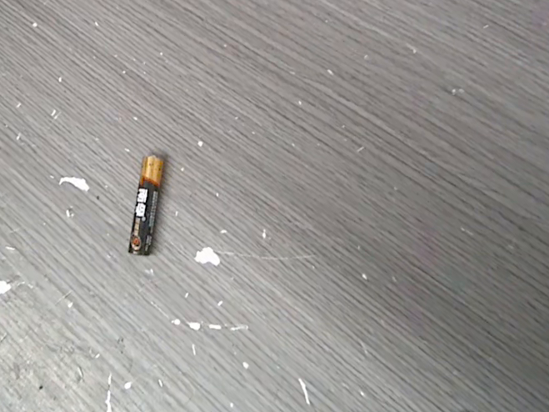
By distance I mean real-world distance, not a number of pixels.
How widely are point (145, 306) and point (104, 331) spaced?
0.072 feet

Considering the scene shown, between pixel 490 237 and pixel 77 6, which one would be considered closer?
pixel 490 237

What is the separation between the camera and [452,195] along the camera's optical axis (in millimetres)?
254

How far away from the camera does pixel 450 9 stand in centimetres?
26.4

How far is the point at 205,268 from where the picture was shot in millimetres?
259

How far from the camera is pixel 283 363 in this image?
0.826 feet

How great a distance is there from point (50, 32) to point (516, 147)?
0.233 metres

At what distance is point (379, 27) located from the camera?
0.872ft

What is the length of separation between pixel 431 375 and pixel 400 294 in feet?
0.099

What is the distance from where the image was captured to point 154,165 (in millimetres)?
260

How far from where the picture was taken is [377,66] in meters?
0.264

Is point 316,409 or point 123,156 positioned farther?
point 123,156

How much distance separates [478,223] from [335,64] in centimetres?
8.9

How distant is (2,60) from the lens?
28.3 centimetres

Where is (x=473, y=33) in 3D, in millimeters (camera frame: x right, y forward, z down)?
(88, 262, -74)

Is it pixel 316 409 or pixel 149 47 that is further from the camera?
pixel 149 47

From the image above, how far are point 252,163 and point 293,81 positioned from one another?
4.2cm

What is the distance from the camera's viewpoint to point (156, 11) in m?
0.278

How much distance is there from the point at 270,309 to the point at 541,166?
0.413 ft

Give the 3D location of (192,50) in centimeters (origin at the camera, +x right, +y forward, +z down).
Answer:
(-4.2, 27.3, -7.4)

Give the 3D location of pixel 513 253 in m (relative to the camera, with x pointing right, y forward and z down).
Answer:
(0.094, 0.249, 0.016)
